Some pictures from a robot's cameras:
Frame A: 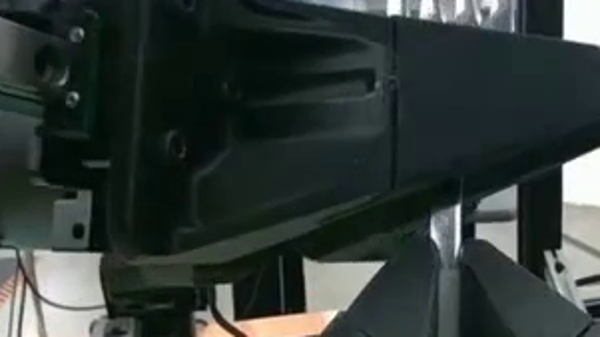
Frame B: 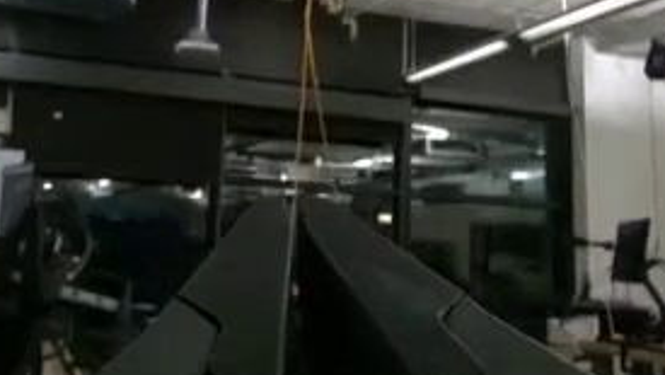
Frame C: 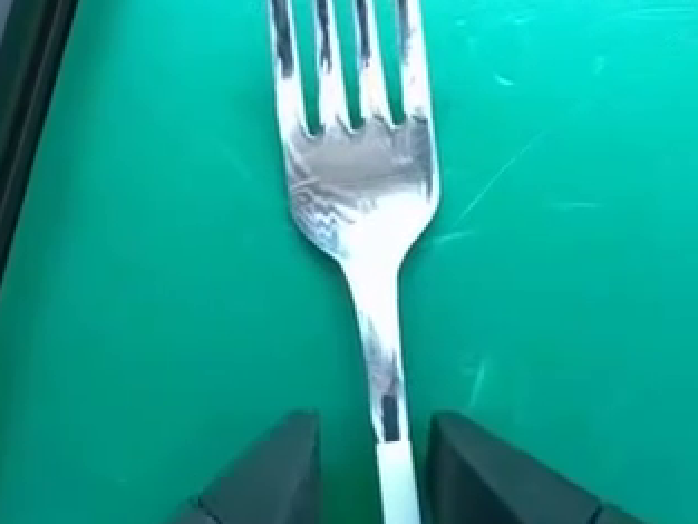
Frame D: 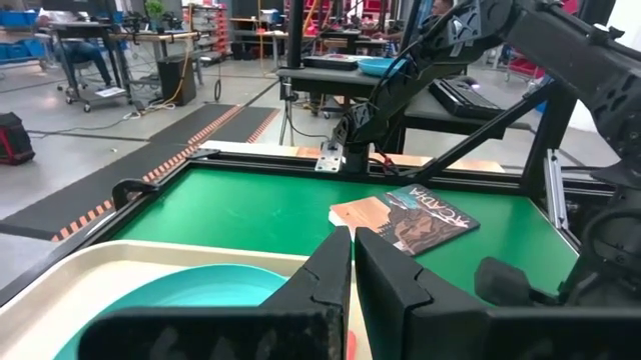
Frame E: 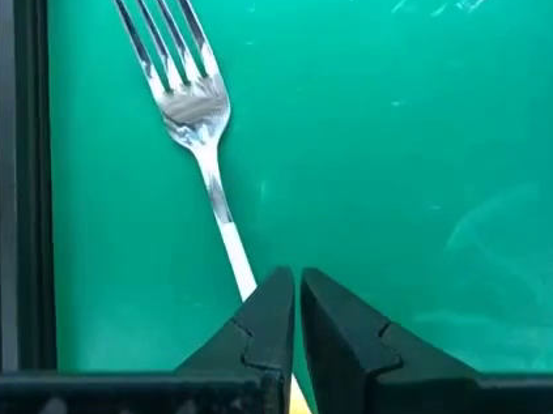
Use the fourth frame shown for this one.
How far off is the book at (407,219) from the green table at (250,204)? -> 0.284 m
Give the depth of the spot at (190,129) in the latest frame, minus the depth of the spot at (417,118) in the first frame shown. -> 0.048 m
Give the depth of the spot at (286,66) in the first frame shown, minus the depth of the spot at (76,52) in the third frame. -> -0.023 m
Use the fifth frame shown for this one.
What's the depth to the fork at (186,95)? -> 0.152 m
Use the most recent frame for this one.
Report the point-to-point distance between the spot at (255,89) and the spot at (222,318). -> 0.082 m
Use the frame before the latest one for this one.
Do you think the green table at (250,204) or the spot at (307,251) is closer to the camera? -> the spot at (307,251)
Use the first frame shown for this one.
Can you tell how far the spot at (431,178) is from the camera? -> 0.103 m
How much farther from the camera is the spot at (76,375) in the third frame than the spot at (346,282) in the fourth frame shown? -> 0.050 m
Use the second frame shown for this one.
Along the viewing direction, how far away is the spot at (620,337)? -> 3.767 m
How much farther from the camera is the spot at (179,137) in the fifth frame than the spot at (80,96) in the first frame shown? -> 0.038 m
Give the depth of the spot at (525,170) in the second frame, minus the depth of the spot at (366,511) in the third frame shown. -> 5.241 m
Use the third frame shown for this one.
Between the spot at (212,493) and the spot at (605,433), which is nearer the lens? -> the spot at (212,493)
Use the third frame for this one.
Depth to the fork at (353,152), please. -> 0.125 m
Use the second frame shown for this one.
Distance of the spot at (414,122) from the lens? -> 5.211 m
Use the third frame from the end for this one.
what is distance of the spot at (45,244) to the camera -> 0.125 m
